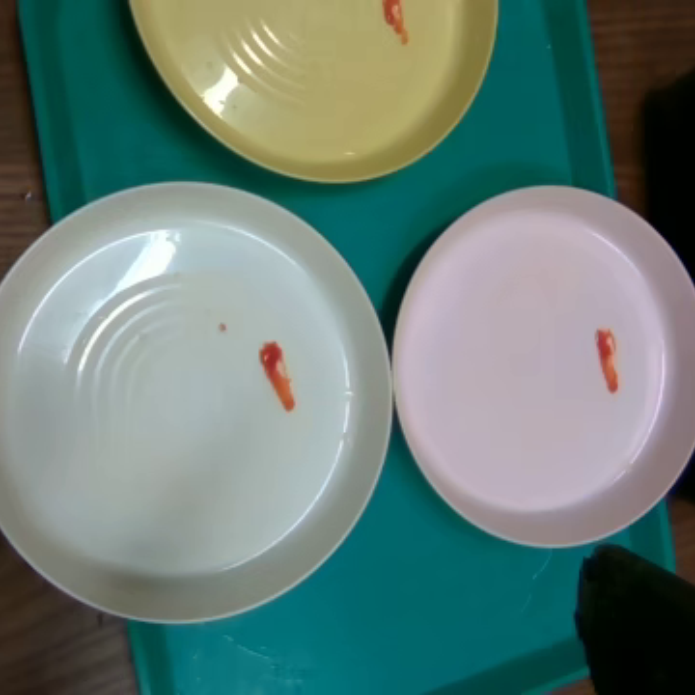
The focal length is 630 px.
[INFO] pre-approach gripper alignment for the tray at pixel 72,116: 0.092 m to the left / 0.042 m up.
[INFO] gripper translation to the yellow-green plate at pixel 313,87: 0.019 m to the right / 0.052 m up / 0.263 m forward.
[INFO] side offset from the fingertips to the white plate at pixel 178,398: 0.043 m to the left.
